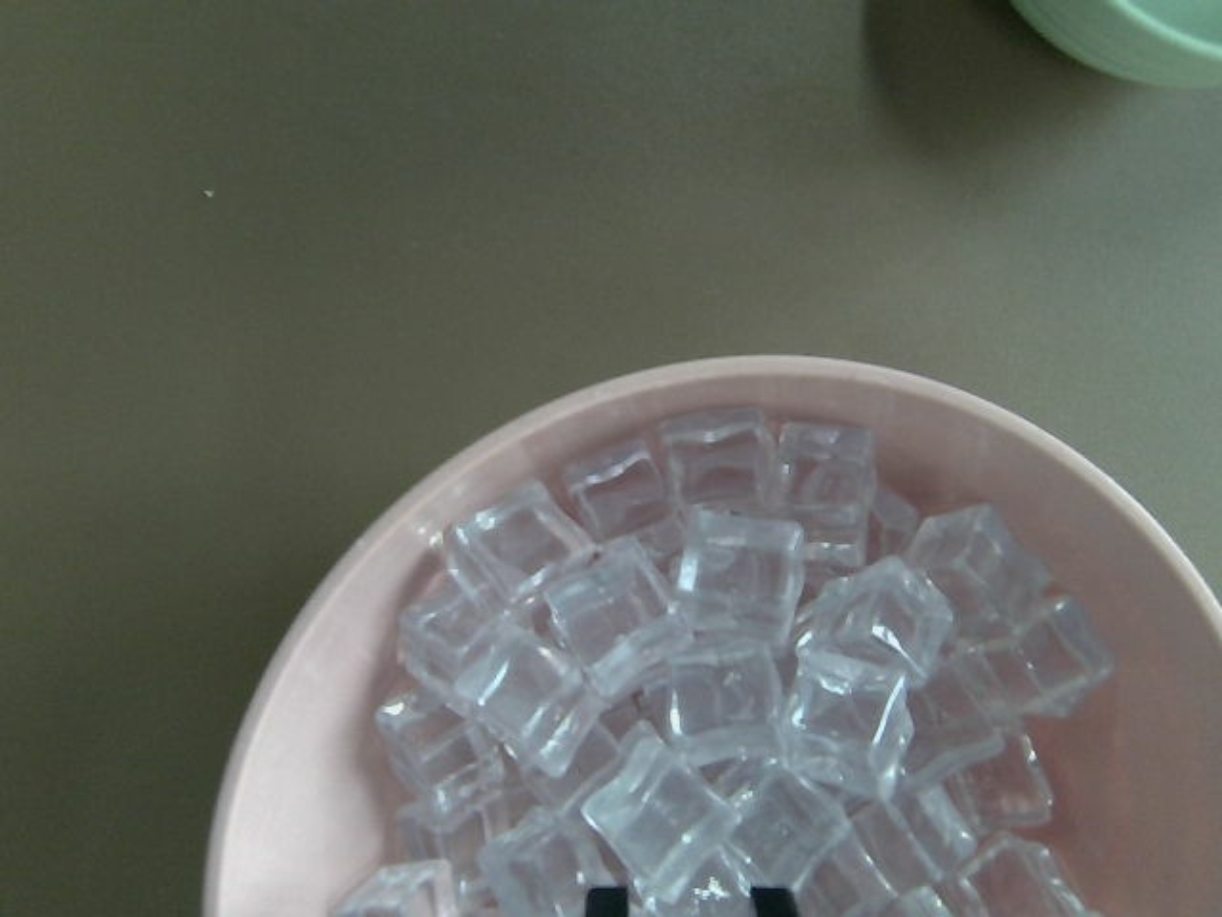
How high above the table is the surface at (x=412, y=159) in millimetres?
0 mm
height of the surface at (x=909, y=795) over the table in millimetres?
56 mm
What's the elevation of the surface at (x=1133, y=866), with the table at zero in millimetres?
64 mm
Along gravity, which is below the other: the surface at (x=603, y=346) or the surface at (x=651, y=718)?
the surface at (x=603, y=346)
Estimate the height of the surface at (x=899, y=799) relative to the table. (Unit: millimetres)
56 mm
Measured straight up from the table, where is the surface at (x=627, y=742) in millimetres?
57 mm
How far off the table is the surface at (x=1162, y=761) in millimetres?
73 mm
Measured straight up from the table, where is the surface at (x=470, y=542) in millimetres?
61 mm
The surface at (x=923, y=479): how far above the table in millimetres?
57 mm
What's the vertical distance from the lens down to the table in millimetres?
254 mm
